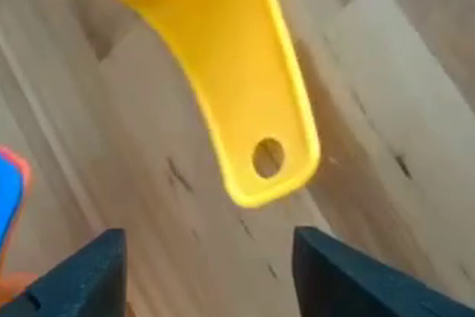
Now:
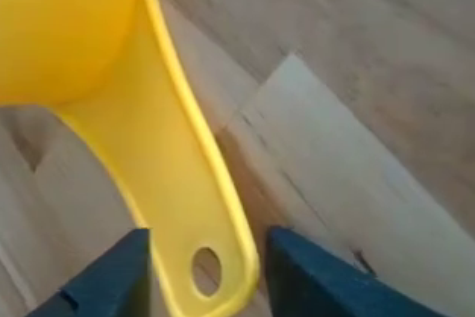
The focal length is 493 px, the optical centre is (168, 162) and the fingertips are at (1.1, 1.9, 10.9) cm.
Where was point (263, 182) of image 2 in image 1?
[328, 90]
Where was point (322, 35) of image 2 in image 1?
out of view
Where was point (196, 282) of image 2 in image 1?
[256, 167]
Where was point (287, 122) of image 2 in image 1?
[361, 41]
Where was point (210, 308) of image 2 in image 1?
[267, 187]
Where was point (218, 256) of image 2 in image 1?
[282, 145]
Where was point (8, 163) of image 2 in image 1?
[74, 51]
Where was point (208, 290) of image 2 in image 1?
[268, 173]
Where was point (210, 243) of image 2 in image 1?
[275, 134]
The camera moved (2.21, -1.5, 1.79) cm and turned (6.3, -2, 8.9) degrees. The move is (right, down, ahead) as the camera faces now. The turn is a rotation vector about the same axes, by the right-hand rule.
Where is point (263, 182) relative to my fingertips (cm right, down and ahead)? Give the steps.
Same point in image 1: (328, 90)
Lens distortion: small
Without the rotation = (328, 90) rotated by (-6.3, 2, -8.9) degrees = (336, 119)
Parallax in x = 336 - 263 = 73 px
Pixels from centre = 336 - 168 = 168 px
Depth = (focal length * move right - pixels from centre * move ahead) / parallax = (493 * 2.21 - 168 * 1.79) / 73 = (1089.53 - 300.72) / 73 = 788.81 / 73 = 10.8 cm
Right of the camera = (x - centre x) * depth / focal length = (263 - 168) * 10.8 / 493 = 2.1 cm
Down from the camera = (y - centre y) * depth / focal length = (182 - 162) * 10.8 / 493 = 0.4 cm
Offset = (right, down, depth) - fingertips = (2.1, 0.4, 10.8) - (1.1, 1.9, 10.9) = (1.0, -1.5, -0.1) cm
Is that point where the fingertips would close? maybe
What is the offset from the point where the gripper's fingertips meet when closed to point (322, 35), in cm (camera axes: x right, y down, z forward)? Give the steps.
Same point in image 1: out of view, so can't triangulate
Depth by eye ≈ 9.3 cm
Right of the camera = (x - centre x) * depth / focal length = (322 - 168) * 9.3 / 493 = 2.9 cm
Down from the camera = (y - centre y) * depth / focal length = (35 - 162) * 9.3 / 493 = -2.4 cm
Offset = (right, down, depth) - fingertips = (2.9, -2.4, 9.3) - (1.1, 1.9, 10.9) = (1.8, -4.3, -1.6) cm
Is that point where the fingertips would close? no
